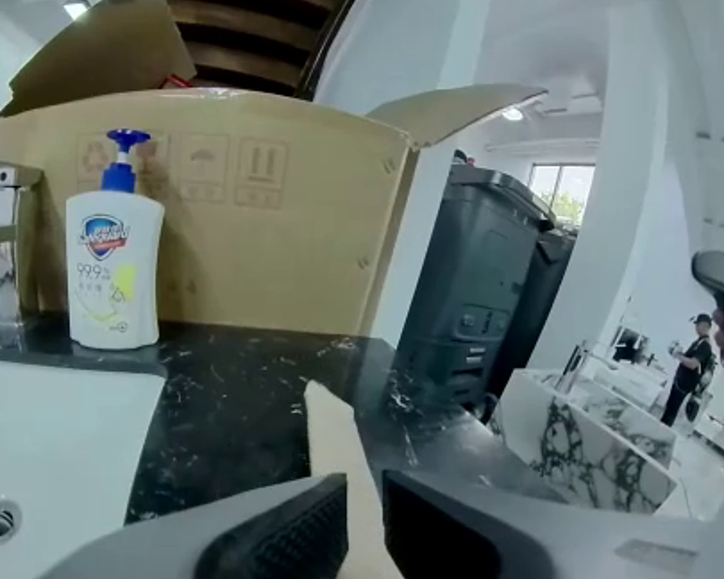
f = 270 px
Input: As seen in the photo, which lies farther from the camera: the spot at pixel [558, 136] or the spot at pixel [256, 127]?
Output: The spot at pixel [558, 136]
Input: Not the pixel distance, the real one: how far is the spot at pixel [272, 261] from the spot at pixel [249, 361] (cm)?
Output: 12.4cm
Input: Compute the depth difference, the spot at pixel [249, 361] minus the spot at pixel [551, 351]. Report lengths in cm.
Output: -75.0cm
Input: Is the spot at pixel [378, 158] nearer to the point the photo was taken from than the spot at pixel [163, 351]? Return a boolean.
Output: False
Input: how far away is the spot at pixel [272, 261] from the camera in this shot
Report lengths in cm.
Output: 31.7cm
